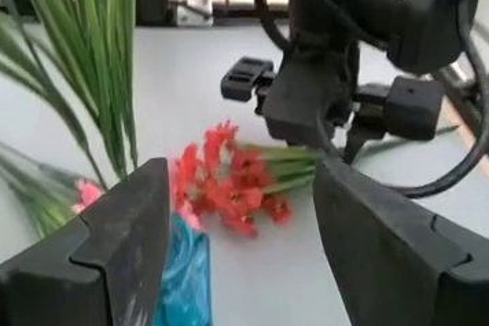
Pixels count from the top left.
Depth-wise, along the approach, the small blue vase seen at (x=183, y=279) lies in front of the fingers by 9 cm.
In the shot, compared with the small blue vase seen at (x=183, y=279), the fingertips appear higher.
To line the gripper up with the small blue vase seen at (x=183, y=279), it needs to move 2 cm to the left.
